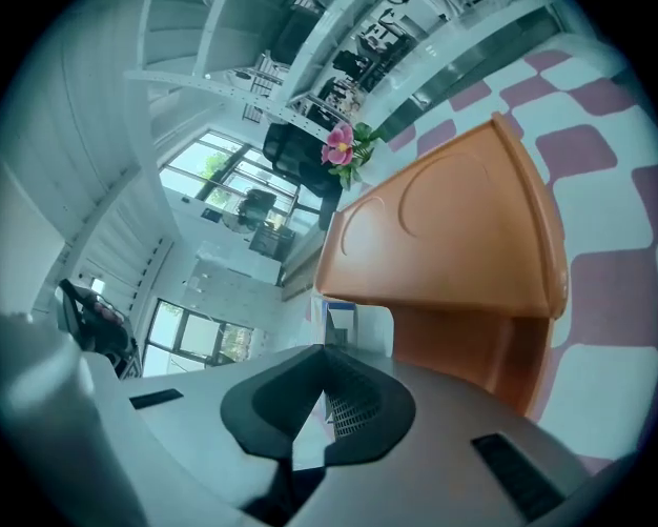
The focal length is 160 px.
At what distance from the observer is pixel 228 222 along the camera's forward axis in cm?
338.3

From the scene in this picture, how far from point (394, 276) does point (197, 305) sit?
326.5 cm

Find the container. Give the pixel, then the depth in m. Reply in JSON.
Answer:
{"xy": [457, 226], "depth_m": 0.091}

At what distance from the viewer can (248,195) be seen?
12.609 feet

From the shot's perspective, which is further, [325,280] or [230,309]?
[230,309]

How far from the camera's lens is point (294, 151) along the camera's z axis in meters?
1.15

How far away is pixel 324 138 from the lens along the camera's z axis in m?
0.60

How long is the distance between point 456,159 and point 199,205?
4.61m

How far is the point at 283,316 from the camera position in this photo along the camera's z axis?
288.2cm

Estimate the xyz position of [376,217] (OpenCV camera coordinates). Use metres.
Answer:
(0.056, -0.054, 0.178)

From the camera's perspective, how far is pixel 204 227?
3.04m

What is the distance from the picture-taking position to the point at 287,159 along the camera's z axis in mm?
1215

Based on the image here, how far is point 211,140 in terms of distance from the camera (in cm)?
406.5

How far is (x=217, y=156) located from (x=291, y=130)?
5143mm

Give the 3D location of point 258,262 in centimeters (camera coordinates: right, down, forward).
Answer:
(-145.1, -2.3, 310.4)

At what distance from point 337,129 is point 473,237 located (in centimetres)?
27.0

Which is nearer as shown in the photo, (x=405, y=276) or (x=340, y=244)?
(x=405, y=276)

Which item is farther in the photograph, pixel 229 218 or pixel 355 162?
pixel 229 218

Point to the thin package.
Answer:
(358, 320)
